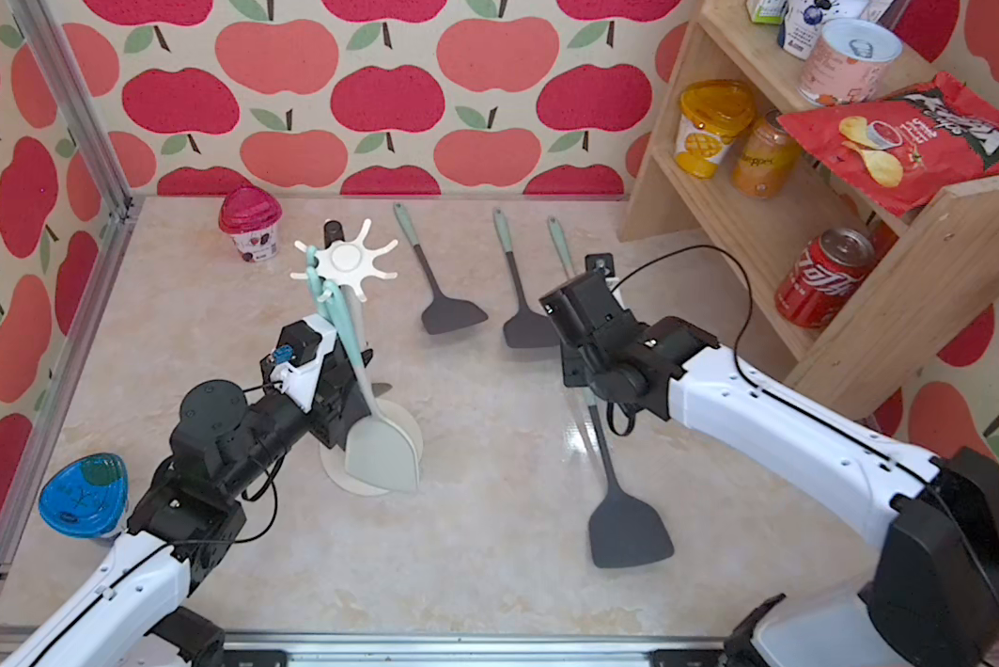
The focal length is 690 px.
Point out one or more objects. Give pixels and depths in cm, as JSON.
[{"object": "orange schweppes can", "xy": [764, 160], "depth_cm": 88.4}, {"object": "pink tin can", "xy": [846, 62], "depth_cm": 68.1}, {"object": "pink lid yogurt cup", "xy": [248, 215], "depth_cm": 107.2}, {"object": "blue plastic bowl", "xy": [85, 496], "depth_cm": 79.2}, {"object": "red chips bag", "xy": [895, 154], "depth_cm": 63.4}, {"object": "yellow mango cup", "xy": [714, 111], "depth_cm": 90.9}]
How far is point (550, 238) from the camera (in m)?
1.17
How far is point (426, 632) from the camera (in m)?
0.80
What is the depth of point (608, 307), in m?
0.66
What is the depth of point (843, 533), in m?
0.87
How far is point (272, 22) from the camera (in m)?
1.02
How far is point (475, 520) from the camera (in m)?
0.88
